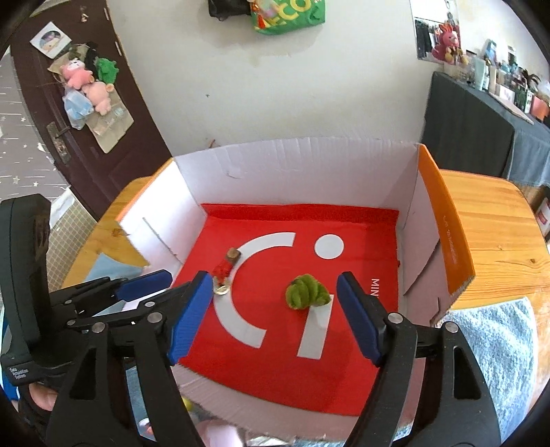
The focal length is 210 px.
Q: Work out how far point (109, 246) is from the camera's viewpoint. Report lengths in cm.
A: Approx. 31.6 centimeters.
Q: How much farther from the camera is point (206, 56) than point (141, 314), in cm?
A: Approx. 73.0 centimeters.
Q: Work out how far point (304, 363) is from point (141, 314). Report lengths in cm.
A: Approx. 12.4 centimeters.
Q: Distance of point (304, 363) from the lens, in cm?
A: Approx. 13.7 centimeters.
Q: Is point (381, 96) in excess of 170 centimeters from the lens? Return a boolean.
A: False
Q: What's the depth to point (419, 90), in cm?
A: Approx. 70.9 centimeters.
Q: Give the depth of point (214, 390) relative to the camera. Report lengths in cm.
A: Approx. 13.0 centimeters.
